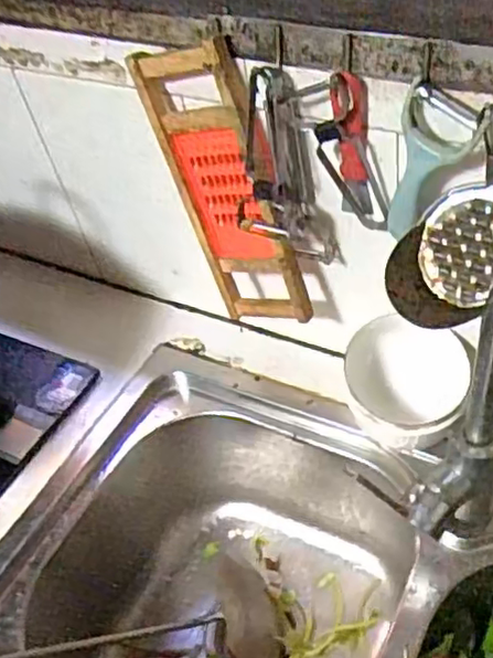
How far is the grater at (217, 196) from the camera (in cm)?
61.5
